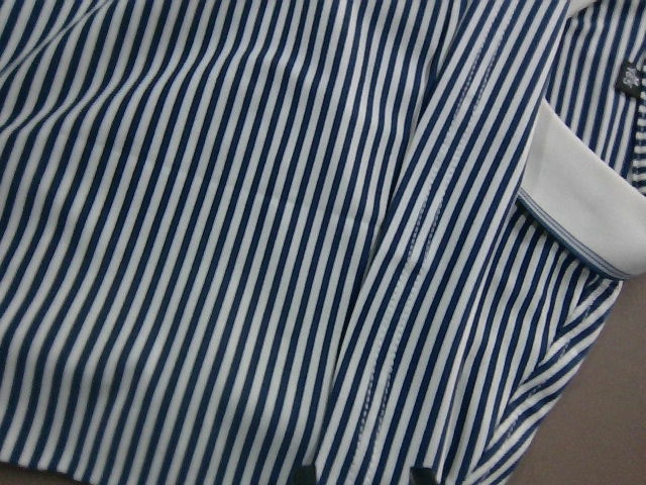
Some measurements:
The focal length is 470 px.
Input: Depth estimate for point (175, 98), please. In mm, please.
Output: 189 mm
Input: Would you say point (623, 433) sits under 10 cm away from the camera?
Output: no
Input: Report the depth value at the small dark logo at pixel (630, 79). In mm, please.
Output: 217 mm
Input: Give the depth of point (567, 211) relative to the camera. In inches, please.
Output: 7.9 in
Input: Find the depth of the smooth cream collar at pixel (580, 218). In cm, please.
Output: 20.1 cm
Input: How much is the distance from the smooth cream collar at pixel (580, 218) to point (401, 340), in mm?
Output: 95 mm
